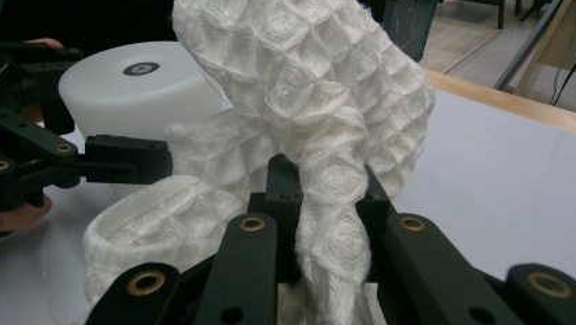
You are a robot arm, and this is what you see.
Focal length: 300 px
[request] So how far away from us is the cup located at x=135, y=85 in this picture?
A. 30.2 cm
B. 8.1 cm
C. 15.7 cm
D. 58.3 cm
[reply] C. 15.7 cm
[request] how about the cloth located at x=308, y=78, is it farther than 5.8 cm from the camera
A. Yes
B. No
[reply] A. Yes
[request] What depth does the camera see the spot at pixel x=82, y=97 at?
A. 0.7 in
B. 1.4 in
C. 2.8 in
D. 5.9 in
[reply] D. 5.9 in
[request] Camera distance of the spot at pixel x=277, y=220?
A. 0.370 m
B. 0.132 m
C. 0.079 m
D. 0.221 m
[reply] C. 0.079 m
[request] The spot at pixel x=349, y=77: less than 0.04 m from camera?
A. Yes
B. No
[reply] B. No
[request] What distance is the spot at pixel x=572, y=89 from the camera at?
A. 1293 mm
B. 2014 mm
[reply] A. 1293 mm
